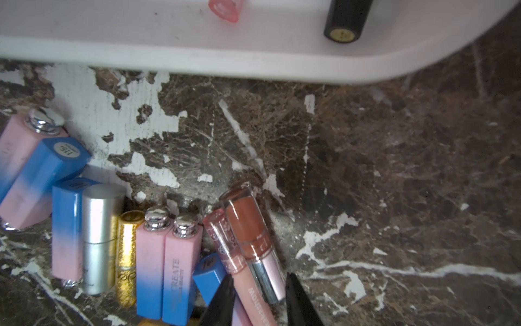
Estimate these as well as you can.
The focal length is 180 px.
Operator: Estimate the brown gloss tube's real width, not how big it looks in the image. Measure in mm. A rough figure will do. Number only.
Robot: 20
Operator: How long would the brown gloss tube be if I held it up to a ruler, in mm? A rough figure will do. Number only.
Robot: 79
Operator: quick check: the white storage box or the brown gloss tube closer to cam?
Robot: white storage box
